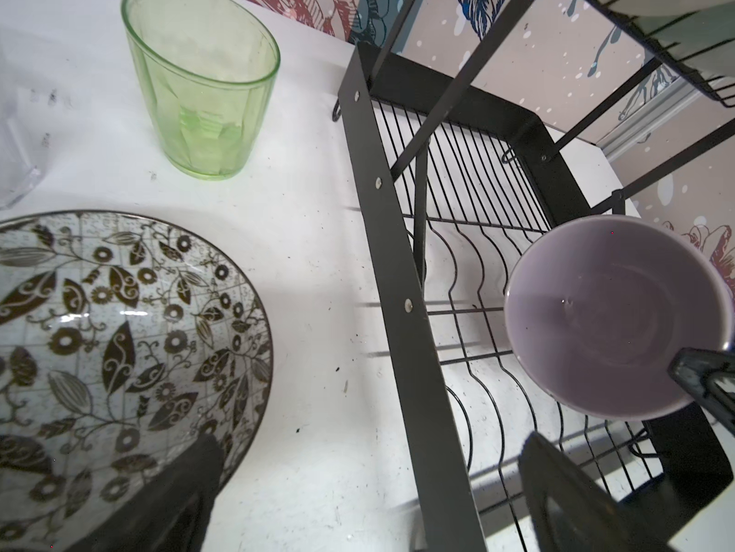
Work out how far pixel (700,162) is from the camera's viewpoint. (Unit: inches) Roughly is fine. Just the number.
23
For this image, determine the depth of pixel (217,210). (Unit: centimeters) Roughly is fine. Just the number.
24
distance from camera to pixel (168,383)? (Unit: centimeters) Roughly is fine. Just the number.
15
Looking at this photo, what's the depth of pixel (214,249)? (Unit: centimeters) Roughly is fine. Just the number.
14
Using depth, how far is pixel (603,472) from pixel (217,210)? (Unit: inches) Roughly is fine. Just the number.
15
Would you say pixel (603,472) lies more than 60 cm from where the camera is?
no
